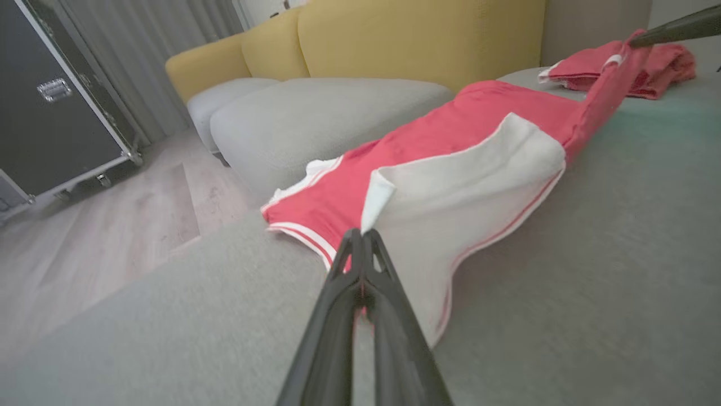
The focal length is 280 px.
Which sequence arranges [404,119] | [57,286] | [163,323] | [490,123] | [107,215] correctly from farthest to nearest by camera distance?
1. [107,215]
2. [57,286]
3. [404,119]
4. [490,123]
5. [163,323]

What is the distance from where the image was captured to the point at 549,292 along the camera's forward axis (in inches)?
7.12

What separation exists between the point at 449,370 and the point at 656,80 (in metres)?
0.479

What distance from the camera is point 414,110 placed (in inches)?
26.95

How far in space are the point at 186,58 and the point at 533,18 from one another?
2.471 m

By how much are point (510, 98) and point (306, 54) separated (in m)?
1.340

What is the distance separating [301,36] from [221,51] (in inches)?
49.60

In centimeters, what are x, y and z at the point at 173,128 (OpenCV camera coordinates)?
(-202.8, -93.2, 293.6)

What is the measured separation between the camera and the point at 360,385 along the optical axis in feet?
0.525

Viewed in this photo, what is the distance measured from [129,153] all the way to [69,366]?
2.297m

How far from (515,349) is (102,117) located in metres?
2.575

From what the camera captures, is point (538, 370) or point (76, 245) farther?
point (76, 245)

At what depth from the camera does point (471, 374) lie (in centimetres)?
15.6

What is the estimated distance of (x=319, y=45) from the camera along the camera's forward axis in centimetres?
130.4

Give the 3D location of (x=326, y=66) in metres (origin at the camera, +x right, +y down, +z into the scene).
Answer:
(-0.162, -0.721, 1.329)

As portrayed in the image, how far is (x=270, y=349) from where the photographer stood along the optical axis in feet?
0.641

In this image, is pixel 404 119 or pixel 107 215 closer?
pixel 404 119

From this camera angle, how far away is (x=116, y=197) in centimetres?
175.9

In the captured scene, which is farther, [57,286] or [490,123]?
[57,286]

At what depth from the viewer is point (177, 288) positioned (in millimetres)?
284

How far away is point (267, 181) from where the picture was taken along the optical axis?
643 millimetres

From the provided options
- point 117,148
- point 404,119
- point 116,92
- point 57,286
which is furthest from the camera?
point 116,92

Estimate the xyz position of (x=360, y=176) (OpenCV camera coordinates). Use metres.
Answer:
(0.001, -0.050, 0.357)
